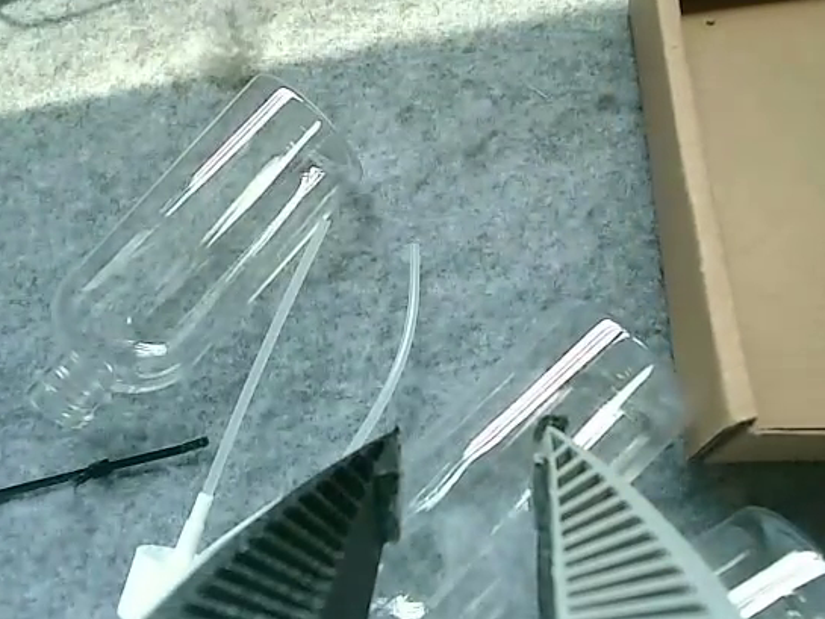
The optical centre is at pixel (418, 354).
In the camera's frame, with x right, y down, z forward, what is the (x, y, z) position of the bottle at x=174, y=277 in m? (-0.078, -0.024, 0.218)
